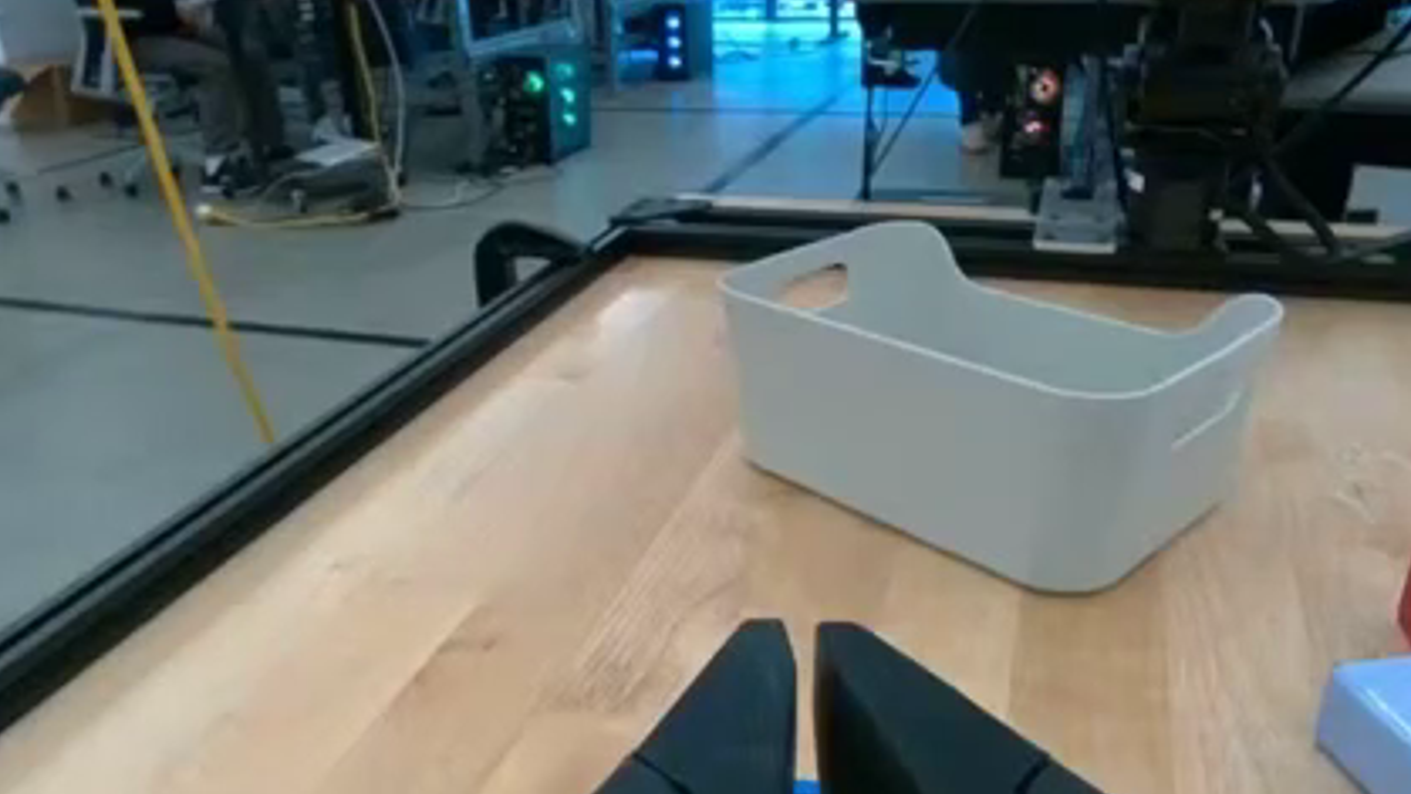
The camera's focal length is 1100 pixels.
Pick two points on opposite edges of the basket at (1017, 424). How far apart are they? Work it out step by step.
True size ~ 21.1 cm
Opposite edges: (732, 353), (1237, 461)
Apparent size = sqrt((1237 - 732)**2 + (461 - 353)**2) = 516 px
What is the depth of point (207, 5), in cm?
465.6
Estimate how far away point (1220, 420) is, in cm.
41.2
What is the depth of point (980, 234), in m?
0.78
